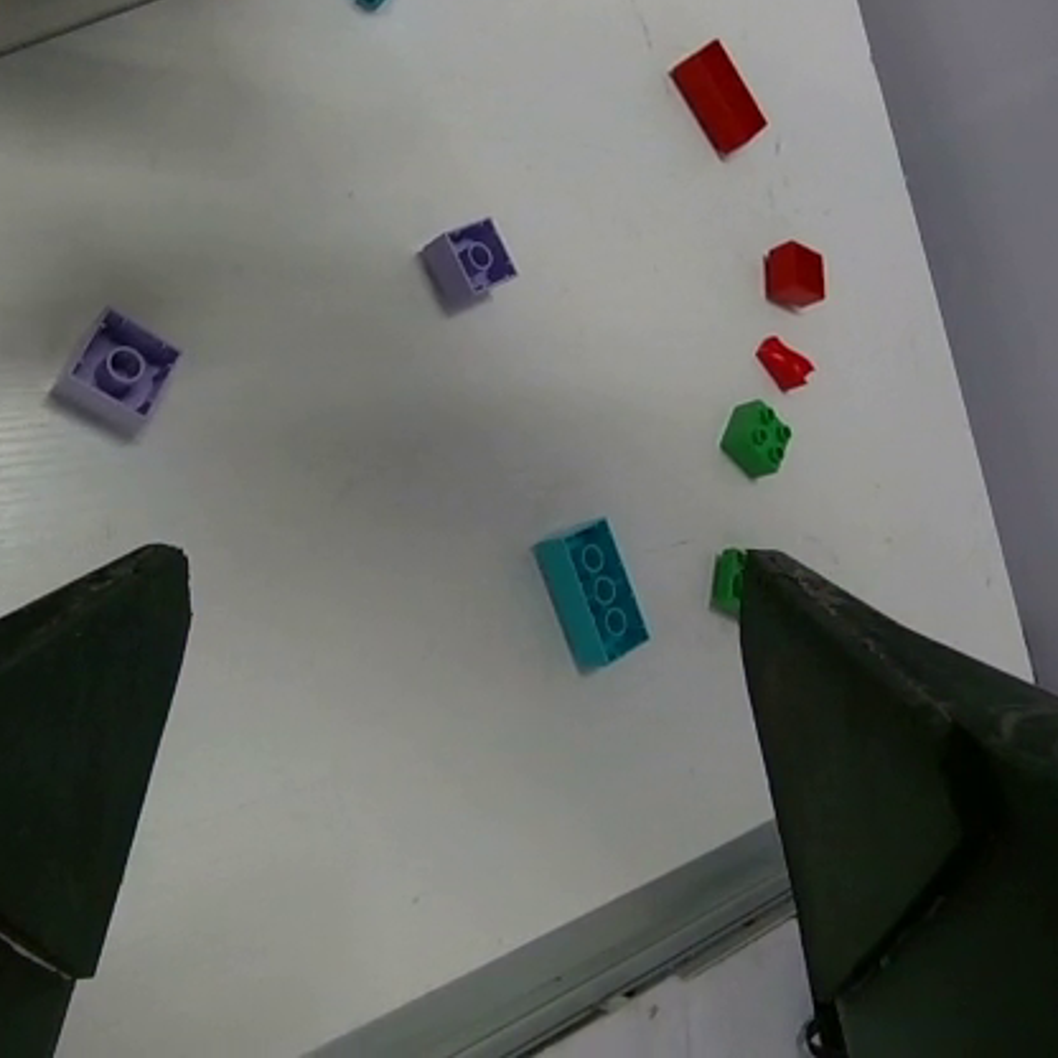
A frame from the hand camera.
lens-to-red lego at x=708, y=80 distance (mm) = 616
the small green brick at x=754, y=441 - width (mm) = 38
sensor-to-small green brick at x=754, y=441 distance (mm) = 570
